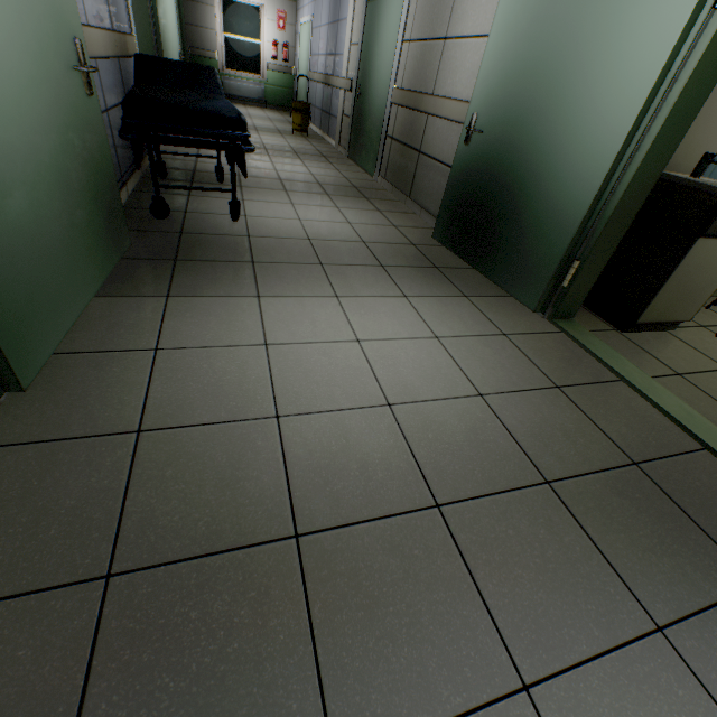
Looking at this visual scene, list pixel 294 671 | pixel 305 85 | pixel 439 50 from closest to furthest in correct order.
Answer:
pixel 294 671 → pixel 439 50 → pixel 305 85

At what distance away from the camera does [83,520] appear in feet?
3.45

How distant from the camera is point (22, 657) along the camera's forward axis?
0.81 m

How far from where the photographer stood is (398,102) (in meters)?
4.51

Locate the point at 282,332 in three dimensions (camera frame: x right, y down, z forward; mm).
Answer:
(-413, -144, 1956)

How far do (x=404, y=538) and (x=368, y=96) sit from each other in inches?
250

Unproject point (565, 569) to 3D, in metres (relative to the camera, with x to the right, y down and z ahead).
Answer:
(0.67, 0.69, 1.17)

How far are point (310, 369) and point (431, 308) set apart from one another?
3.57 ft

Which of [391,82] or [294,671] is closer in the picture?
[294,671]

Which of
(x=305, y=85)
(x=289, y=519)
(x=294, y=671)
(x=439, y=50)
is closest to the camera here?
(x=294, y=671)

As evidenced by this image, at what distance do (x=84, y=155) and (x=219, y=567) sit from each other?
2.02m

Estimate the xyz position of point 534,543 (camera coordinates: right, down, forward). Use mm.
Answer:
(600, 630, 1219)

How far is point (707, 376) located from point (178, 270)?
3.48 meters

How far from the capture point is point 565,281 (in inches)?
94.3

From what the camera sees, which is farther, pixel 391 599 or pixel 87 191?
pixel 87 191

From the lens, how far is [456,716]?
2.77 feet

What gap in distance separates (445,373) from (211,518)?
1.27 meters

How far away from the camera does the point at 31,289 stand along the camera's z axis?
4.51 ft

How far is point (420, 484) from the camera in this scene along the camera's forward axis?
52.4 inches

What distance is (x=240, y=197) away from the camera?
3.71 metres

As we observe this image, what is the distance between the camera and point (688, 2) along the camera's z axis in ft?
5.35

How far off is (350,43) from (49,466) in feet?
25.1

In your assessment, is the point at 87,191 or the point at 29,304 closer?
the point at 29,304
